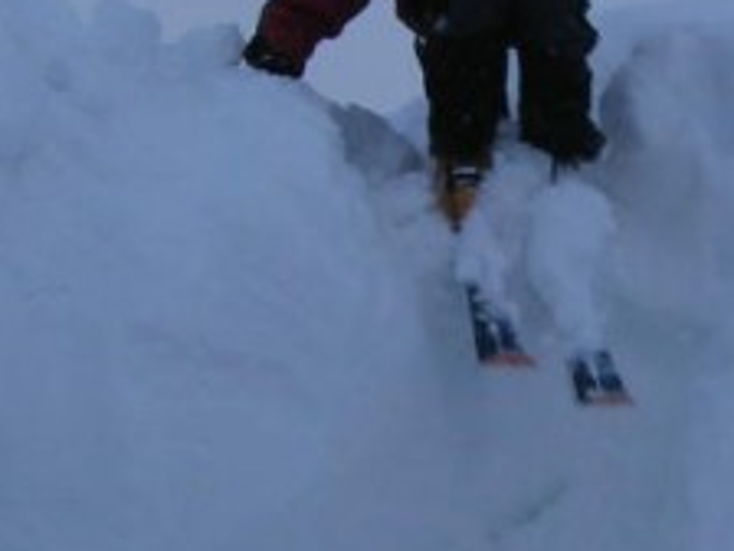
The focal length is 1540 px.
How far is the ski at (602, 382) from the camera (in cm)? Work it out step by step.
Opposite edges: (571, 387), (628, 387)
Physical span ≈ 14.7 cm
Span in pixels = 628 − 571 = 57 px
Distance from the camera = focal length × physical span / span in pixels = 1540 × 14.7 / 57 = 397.2 cm
